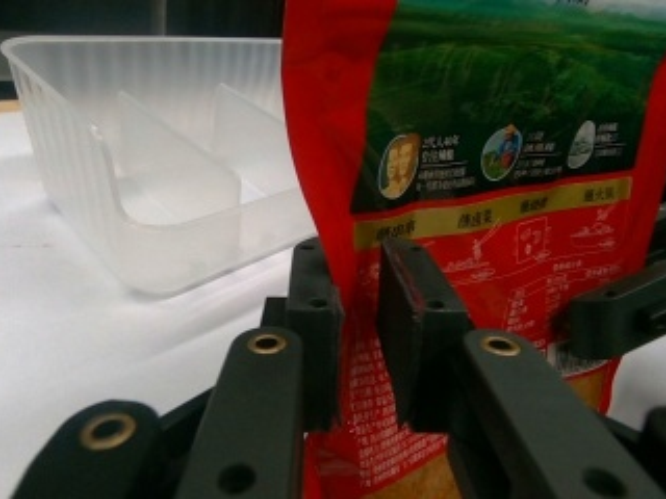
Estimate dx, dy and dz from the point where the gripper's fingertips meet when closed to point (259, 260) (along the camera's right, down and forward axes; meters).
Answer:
(-0.051, 0.001, 0.163)

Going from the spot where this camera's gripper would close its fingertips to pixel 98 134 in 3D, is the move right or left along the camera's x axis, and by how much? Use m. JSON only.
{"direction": "left", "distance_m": 0.098}

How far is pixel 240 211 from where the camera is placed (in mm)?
230

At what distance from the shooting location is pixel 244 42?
1.124 ft

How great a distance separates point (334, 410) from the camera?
3.21 inches

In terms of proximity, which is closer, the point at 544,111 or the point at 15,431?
the point at 544,111

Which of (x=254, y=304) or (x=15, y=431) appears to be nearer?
(x=15, y=431)

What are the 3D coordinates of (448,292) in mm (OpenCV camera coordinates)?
(20, 8, 81)

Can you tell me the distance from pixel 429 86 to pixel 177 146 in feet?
0.583

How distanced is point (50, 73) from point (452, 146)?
0.244 m

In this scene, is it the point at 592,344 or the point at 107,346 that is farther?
the point at 107,346

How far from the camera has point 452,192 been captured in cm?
12.1

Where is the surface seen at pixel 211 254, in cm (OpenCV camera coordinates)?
(-6.4, 0.3, 23.4)

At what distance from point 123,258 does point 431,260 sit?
0.172m

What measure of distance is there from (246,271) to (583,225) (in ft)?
0.584

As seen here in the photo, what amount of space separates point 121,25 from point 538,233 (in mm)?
1775

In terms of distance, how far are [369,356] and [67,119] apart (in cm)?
17.1

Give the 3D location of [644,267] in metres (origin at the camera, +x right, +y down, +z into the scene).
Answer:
(0.109, 0.006, 0.163)

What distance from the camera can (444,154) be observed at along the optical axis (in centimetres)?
12.3

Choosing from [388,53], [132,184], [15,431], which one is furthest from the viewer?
[132,184]

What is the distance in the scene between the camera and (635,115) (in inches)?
5.51

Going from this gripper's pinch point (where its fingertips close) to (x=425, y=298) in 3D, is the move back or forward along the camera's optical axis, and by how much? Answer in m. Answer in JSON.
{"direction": "back", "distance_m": 0.034}

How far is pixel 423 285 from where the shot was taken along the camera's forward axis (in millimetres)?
83

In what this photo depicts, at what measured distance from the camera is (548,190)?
139 millimetres

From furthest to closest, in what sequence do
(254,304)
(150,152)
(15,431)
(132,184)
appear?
(132,184) > (150,152) > (254,304) > (15,431)

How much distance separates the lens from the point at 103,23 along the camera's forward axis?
4.934ft

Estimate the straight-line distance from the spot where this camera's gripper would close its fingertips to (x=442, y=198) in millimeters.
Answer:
31
